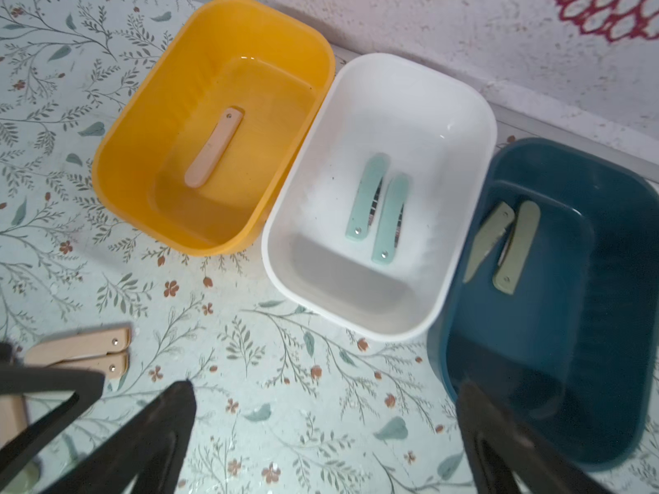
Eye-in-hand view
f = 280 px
From the end effector fingertips to the blue bin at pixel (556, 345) it is 310 mm.
